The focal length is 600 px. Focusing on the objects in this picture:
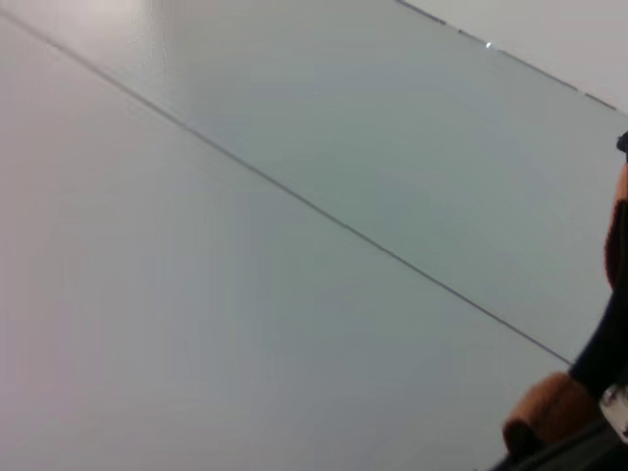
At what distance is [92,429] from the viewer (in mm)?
453

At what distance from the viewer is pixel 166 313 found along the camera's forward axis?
1.664 ft

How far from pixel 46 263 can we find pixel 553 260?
0.46 metres

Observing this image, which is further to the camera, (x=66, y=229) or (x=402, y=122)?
(x=402, y=122)

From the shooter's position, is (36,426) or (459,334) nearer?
(36,426)

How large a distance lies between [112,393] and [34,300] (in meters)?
0.11

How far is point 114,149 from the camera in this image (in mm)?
584

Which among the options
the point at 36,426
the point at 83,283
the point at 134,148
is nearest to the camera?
the point at 36,426

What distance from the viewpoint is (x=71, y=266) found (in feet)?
1.71

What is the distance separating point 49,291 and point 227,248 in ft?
0.50

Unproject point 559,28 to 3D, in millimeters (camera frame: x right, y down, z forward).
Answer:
(280, -233, 671)

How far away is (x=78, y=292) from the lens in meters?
0.51

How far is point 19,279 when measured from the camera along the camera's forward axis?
0.51 m

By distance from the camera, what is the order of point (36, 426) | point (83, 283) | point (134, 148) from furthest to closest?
point (134, 148), point (83, 283), point (36, 426)

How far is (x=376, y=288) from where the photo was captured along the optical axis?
21.07 inches

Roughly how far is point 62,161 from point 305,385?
1.028 ft

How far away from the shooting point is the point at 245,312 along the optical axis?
0.51 metres

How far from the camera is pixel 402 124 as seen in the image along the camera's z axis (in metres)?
0.63

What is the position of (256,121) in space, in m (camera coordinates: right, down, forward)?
(-0.052, -0.121, 0.616)

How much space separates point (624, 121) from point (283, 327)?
1.493 ft

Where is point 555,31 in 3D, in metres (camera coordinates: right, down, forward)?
(0.277, -0.231, 0.674)

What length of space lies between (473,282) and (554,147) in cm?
19.5

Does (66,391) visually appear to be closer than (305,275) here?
Yes
